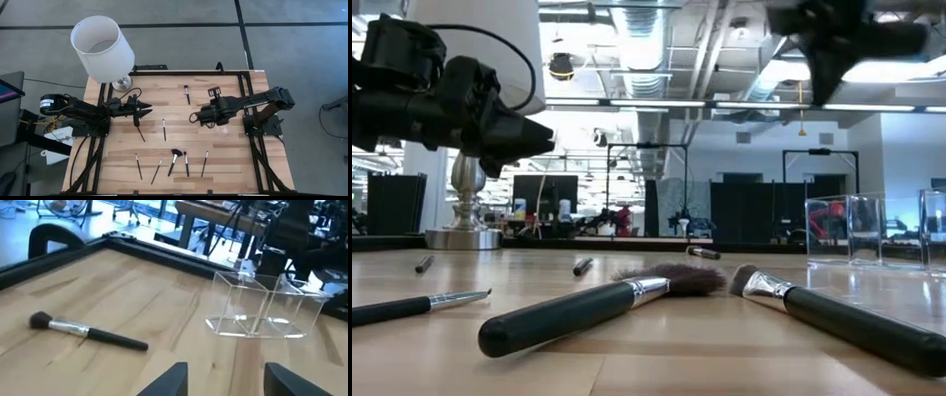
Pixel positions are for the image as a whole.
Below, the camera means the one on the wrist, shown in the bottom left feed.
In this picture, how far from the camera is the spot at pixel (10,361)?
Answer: About 12.3 inches.
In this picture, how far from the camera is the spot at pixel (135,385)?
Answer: About 12.4 inches.
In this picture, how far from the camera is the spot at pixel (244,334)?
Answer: About 18.6 inches.
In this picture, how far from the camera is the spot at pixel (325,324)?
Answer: About 23.0 inches.
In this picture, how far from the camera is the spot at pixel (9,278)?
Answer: About 17.9 inches.
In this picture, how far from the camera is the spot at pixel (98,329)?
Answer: About 15.8 inches.
